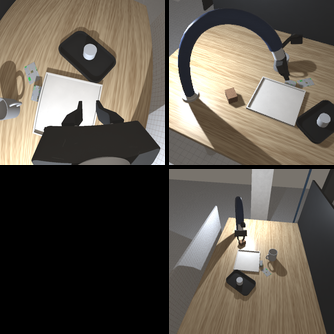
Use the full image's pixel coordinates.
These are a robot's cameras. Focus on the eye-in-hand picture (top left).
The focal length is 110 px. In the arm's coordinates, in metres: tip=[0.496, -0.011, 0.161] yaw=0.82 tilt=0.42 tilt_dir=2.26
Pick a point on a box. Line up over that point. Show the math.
Box: pixel (36, 93)
Where the gripper would land: (81, 104)
Offset right in the picture ≈ -0.173 m
Offset up in the picture ≈ 0.043 m
Picture right, in the arm's axes = (cos(yaw), sin(yaw)) = (cos(0.82), sin(0.82)) = (0.682, 0.731)
Picture up, in the arm's axes = (-sin(yaw), cos(yaw)) = (-0.731, 0.682)
Move = offset right × picture right + offset up × picture up = -0.173 × (0.682, 0.731) + 0.043 × (-0.731, 0.682) = (-0.149, -0.097) m
Goal = tip + move = (0.496, -0.011) + (-0.149, -0.097) = (0.347, -0.108) m
Length of the move = √((-0.149)² + (-0.097)²) = 0.178 m
Lined up before the move (within 0.02 m)? 0.178 ≥ 0.02, so no
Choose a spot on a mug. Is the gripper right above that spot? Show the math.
Mug: pixel (2, 109)
Where the gripper would land: (81, 104)
Offset right in the picture ≈ -0.338 m
Offset up in the picture ≈ -0.026 m
Picture right, in the arm's axes = (cos(yaw), sin(yaw)) = (cos(0.82), sin(0.82)) = (0.682, 0.731)
Picture up, in the arm's axes = (-sin(yaw), cos(yaw)) = (-0.731, 0.682)
Move = offset right × picture right + offset up × picture up = -0.338 × (0.682, 0.731) + (-0.026) × (-0.731, 0.682) = (-0.212, -0.265) m
Goal = tip + move = (0.496, -0.011) + (-0.212, -0.265) = (0.284, -0.276) m
Length of the move = √((-0.212)² + (-0.265)²) = 0.339 m
Lined up (within 0.02 m)? 0.339 ≥ 0.02, so no
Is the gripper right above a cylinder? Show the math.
Cylinder: pixel (89, 51)
Where the gripper would land: (81, 104)
Offset right in the picture ≈ 0.035 m
Offset up in the picture ≈ 0.197 m
Picture right, in the arm's axes = (cos(yaw), sin(yaw)) = (cos(0.82), sin(0.82)) = (0.682, 0.731)
Picture up, in the arm's axes = (-sin(yaw), cos(yaw)) = (-0.731, 0.682)
Move = offset right × picture right + offset up × picture up = 0.035 × (0.682, 0.731) + 0.197 × (-0.731, 0.682) = (-0.120, 0.160) m
Goal = tip + move = (0.496, -0.011) + (-0.120, 0.160) = (0.376, 0.149) m
Length of the move = √((-0.120)² + 0.160²) = 0.200 m
Lined up (within 0.02 m)? 0.200 ≥ 0.02, so no
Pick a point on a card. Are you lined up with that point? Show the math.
Card: pixel (32, 73)
Where the gripper would land: (81, 104)
Offset right in the picture ≈ -0.206 m
Offset up in the picture ≈ 0.130 m
Picture right, in the arm's axes = (cos(yaw), sin(yaw)) = (cos(0.82), sin(0.82)) = (0.682, 0.731)
Picture up, in the arm's axes = (-sin(yaw), cos(yaw)) = (-0.731, 0.682)
Move = offset right × picture right + offset up × picture up = -0.206 × (0.682, 0.731) + 0.130 × (-0.731, 0.682) = (-0.236, -0.062) m
Goal = tip + move = (0.496, -0.011) + (-0.236, -0.062) = (0.260, -0.073) m
Length of the move = √((-0.236)² + (-0.062)²) = 0.244 m
Lined up (within 0.02 m)? 0.244 ≥ 0.02, so no
